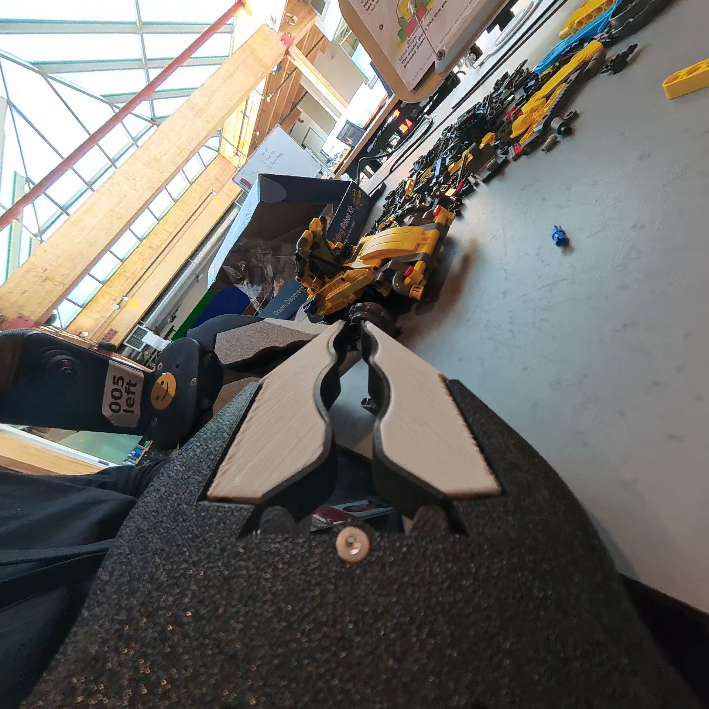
Which one is more in the foreground, the spot at (267,180) or the spot at (425,343)?
the spot at (425,343)
Depth estimate for the spot at (164,174), please.
187.3 inches
Give an estimate of the distance between the spot at (164,174) and the spot at (425,343).
244.2 inches
